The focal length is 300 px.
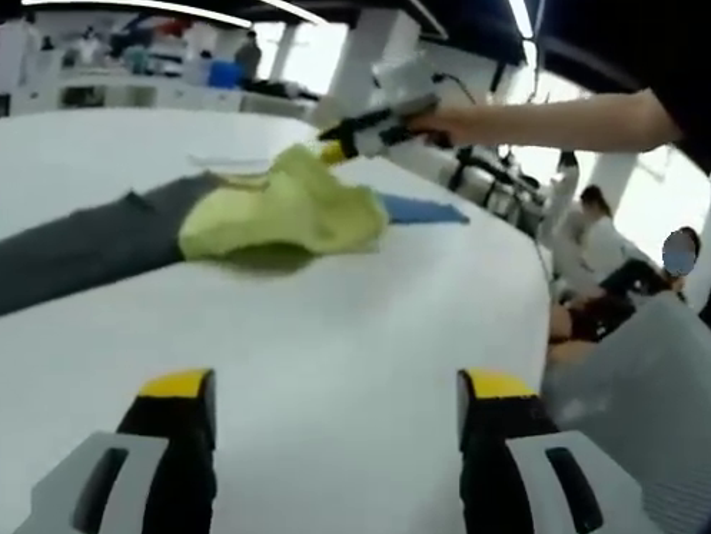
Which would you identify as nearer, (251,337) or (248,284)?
(251,337)

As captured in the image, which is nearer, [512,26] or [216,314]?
[216,314]

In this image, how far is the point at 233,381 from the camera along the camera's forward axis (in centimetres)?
16.5

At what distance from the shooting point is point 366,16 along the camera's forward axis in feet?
11.63

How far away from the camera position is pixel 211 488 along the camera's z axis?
65mm

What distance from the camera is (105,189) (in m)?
0.27

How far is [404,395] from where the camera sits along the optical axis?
0.20 m

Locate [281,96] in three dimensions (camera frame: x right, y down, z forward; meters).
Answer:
(-0.703, -1.641, 2.551)

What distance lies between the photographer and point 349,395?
188 millimetres

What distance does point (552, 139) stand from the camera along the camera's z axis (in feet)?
0.99

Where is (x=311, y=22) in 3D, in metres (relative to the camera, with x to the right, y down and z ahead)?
(-0.754, -4.583, 4.324)

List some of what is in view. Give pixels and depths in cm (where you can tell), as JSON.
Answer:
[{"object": "garment", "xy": [150, 232], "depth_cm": 24.2}, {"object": "blue template", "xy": [425, 208]}]

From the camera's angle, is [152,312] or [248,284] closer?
[152,312]

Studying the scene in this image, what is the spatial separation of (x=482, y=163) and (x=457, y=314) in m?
0.86

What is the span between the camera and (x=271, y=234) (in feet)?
0.89

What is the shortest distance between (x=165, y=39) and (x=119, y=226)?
626.4cm

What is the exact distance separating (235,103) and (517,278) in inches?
99.40

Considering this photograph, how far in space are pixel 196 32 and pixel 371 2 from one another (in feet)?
11.13
